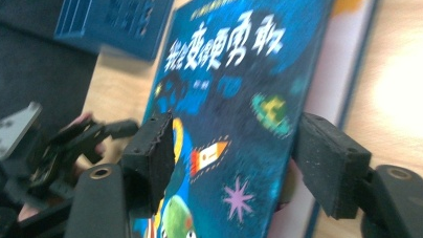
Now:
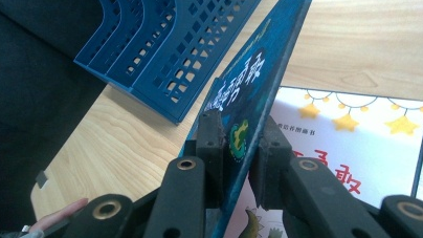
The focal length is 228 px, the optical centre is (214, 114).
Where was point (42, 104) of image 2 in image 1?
[69, 99]
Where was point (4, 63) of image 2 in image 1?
[25, 70]
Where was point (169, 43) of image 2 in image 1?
out of view
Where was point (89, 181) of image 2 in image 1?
hidden
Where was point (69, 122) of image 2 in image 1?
hidden
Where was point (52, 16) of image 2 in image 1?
[47, 13]
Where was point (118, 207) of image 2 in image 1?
on the gripper
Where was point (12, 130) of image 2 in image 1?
[54, 128]
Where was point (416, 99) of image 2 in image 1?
out of view
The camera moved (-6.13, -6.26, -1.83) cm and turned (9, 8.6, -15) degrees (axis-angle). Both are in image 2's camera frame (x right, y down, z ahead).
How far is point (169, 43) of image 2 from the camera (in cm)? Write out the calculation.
Same point in image 1: out of view, so can't triangulate
Depth ≈ 27.2 cm
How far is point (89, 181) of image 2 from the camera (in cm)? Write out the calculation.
Same point in image 1: hidden, so can't triangulate
Depth ≈ 37.0 cm
